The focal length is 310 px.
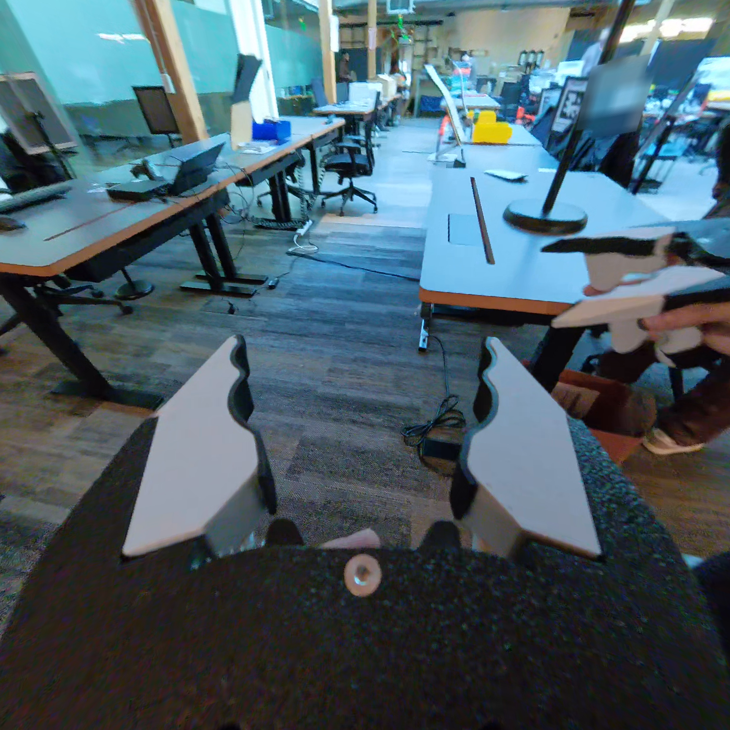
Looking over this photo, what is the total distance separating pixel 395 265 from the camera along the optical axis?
2.504 meters

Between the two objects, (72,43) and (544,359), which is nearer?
(544,359)

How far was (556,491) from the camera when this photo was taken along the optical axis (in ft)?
0.221

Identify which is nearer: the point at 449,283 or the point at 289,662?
the point at 289,662

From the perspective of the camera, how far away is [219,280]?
85.68 inches

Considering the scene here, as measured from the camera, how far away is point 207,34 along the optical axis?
4597mm

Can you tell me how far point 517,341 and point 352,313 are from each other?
1023 millimetres

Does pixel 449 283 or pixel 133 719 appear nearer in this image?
pixel 133 719

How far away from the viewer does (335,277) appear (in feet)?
7.823

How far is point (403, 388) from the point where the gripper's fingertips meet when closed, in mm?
1404

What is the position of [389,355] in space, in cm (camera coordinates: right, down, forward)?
(13.8, -5.2, 172.3)

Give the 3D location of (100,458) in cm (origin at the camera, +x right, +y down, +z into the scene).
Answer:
(-109.4, 38.6, 126.7)

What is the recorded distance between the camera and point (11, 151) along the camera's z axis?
208.6 centimetres

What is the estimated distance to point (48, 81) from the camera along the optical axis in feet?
9.269

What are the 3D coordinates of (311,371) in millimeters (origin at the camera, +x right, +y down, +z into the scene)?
(-287, 34, 1635)

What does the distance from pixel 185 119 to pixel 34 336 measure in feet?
7.391

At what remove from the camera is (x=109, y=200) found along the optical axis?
131.0cm

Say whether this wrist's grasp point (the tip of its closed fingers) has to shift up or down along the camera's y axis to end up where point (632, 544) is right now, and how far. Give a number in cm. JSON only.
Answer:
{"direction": "down", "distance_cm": 4.8}

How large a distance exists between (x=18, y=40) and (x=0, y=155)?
5.136 ft

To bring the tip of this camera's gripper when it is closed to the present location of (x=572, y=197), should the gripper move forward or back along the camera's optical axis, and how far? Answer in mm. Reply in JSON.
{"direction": "forward", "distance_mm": 1018}

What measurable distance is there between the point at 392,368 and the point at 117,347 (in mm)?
1596

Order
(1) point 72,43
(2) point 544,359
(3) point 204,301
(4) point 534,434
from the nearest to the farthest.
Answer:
(4) point 534,434, (2) point 544,359, (3) point 204,301, (1) point 72,43

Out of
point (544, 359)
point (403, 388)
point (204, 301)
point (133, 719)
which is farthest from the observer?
point (204, 301)

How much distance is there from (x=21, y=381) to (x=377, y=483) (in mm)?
1908

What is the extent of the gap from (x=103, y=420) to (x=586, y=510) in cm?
184.6

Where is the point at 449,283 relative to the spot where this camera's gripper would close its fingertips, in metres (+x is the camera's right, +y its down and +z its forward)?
(0.193, -0.171, 0.547)

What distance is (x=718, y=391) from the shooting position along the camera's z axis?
1.037 metres
